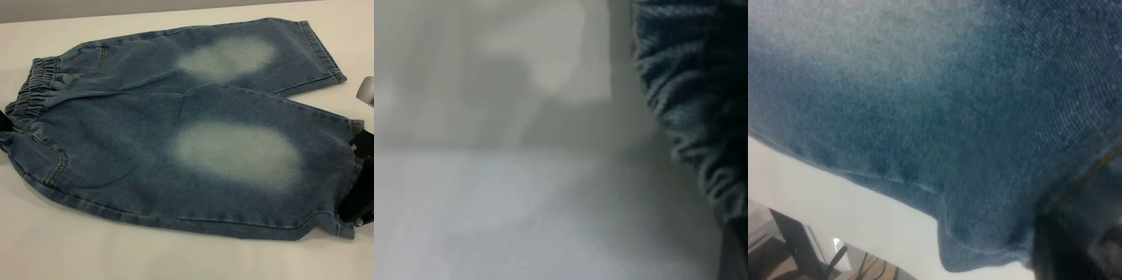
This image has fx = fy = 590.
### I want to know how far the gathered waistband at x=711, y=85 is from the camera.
13cm

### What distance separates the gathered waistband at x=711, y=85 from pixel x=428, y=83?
7cm

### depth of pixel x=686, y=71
13cm

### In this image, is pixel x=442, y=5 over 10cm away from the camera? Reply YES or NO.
YES

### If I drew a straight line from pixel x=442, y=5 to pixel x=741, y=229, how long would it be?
9cm

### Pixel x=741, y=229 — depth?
12cm

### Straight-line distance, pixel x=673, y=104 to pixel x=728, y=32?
2cm

